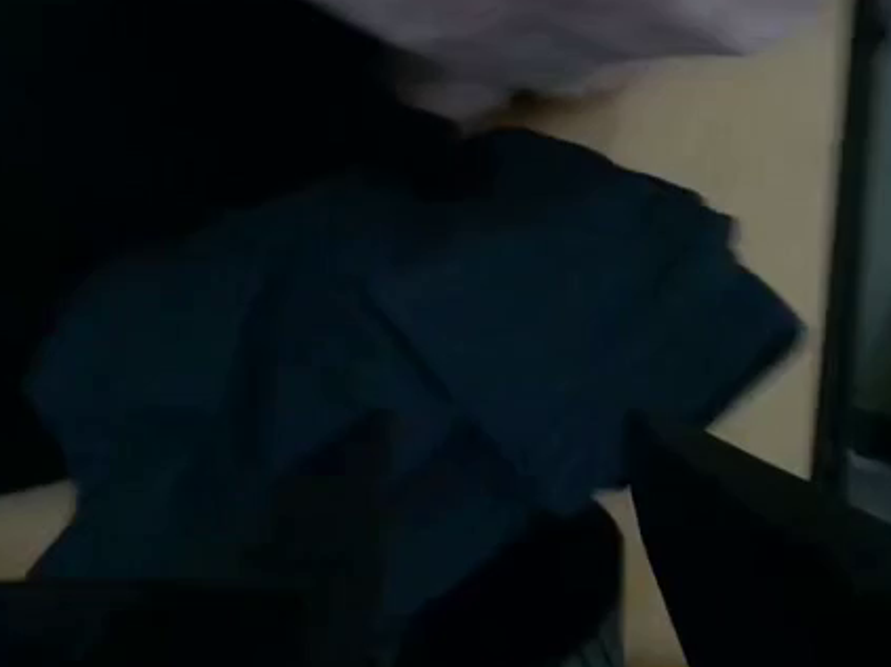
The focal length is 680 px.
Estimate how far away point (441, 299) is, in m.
0.200
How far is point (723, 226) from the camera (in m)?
0.217
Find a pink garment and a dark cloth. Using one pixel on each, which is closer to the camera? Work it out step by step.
Pink garment: at (519, 11), depth: about 18.1 cm
Dark cloth: at (542, 304), depth: about 20.5 cm
Compare the depths: 18.1 < 20.5
Closer to the camera: pink garment
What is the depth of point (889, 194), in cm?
135.2
